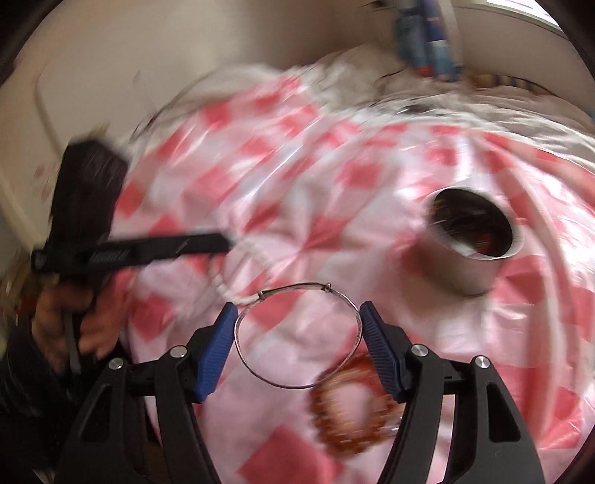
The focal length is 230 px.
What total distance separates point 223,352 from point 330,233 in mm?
197

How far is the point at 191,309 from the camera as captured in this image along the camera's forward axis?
23.3 cm

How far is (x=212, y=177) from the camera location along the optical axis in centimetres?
32.2

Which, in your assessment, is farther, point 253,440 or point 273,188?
point 273,188

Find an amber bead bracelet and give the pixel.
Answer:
(350, 413)

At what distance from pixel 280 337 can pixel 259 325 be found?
22 millimetres

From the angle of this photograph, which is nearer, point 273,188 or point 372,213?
point 372,213

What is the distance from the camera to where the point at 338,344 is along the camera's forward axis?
0.546 ft

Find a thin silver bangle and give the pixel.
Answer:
[298, 385]

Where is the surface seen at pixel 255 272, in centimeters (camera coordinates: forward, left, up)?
(23.2, 4.5, -2.4)

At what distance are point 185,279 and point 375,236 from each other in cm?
22.4

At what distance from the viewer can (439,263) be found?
163 millimetres

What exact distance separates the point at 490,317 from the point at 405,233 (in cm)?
12.2

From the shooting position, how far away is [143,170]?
298mm

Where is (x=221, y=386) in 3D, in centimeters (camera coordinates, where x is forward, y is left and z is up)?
(14.6, 6.0, -10.5)

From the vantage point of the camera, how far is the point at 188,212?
0.31 meters

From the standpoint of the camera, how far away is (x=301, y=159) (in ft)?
1.26

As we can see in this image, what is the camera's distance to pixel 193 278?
257 millimetres

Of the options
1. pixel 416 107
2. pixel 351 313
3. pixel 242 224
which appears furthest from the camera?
pixel 416 107
